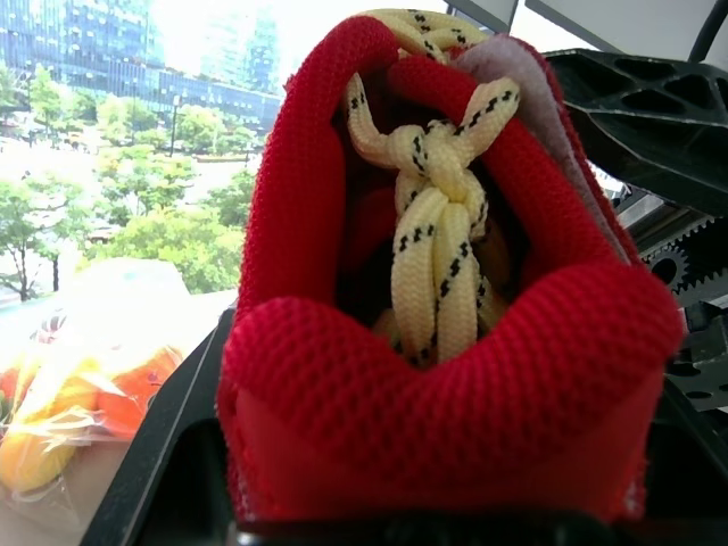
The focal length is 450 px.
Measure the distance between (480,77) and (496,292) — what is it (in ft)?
0.109

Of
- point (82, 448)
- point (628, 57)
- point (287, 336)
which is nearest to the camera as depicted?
point (287, 336)

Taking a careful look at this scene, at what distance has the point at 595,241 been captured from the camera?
59mm

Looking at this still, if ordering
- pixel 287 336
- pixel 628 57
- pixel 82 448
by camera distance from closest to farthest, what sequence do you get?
1. pixel 287 336
2. pixel 628 57
3. pixel 82 448

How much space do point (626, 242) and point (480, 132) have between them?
2.5 centimetres

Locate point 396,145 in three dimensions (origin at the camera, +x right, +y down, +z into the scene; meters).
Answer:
(0.005, -0.018, 0.063)

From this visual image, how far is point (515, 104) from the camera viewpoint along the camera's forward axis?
0.065m

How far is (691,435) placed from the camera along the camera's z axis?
0.208 ft

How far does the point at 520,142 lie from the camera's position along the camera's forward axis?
0.064 metres

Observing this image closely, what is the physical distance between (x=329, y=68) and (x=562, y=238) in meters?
0.040

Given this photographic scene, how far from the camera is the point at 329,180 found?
0.061 m

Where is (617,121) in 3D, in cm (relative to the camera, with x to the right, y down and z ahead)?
(4.4, -2.7, 7.8)

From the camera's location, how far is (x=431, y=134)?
0.213 feet

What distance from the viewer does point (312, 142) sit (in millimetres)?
61

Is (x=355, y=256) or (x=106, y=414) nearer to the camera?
(x=355, y=256)

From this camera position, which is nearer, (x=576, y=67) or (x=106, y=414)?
(x=576, y=67)

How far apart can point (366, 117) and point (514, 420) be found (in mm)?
45

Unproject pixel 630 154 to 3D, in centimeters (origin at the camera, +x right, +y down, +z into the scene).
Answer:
(4.6, -2.1, 7.7)

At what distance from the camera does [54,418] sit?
309 mm

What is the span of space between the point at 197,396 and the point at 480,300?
44 millimetres

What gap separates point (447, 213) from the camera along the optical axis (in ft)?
0.202

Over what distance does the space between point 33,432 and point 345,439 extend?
1.136 ft

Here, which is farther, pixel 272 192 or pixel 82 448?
pixel 82 448
